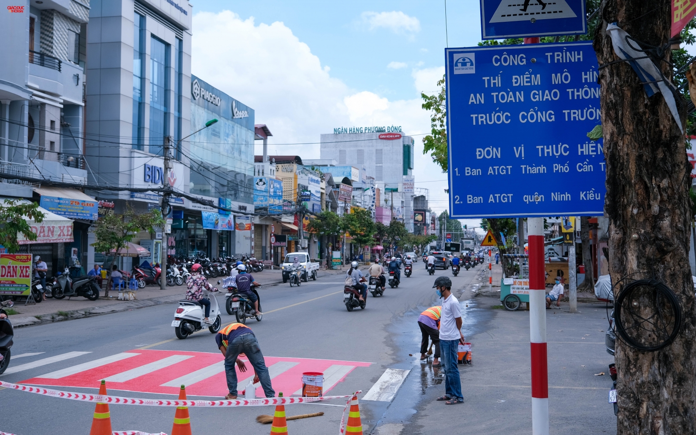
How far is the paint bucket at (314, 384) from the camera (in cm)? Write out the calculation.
Opposite edges: (312, 371), (312, 396)
Real span ≈ 33.9 cm
Span in pixels = 396 − 371 = 25 px
Focal length ≈ 580 px
Distance = focal length × real span ÷ span in pixels = 580 × 33.9 ÷ 25 = 786.5 cm
